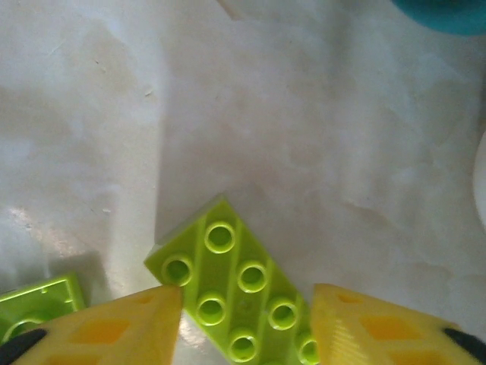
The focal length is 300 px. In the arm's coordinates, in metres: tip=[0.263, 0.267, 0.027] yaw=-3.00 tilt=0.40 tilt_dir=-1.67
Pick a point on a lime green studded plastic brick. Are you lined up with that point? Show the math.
Lime green studded plastic brick: pixel (241, 299)
Where the gripper would land: (245, 298)
Gap right in the image ≈ -0.001 m
Gap up in the image ≈ 0.000 m
Image right, in the arm's axes = (cos(yaw), sin(yaw)) = (cos(-3.00), sin(-3.00)) = (-0.990, -0.141)
Image up, in the arm's axes = (-sin(yaw), cos(yaw)) = (0.141, -0.990)
Move = gap right × image right + gap up × image up = -0.001 × (-0.990, -0.141) + 0.000 × (0.141, -0.990) = (0.001, 0.000) m
New position = tip + move = (0.263, 0.267) + (0.001, 0.000) = (0.264, 0.267) m
Length of the move = √(0.001² + 0.000²) = 0.001 m
Lined up (within 0.02 m)? 0.001 < 0.02, so yes
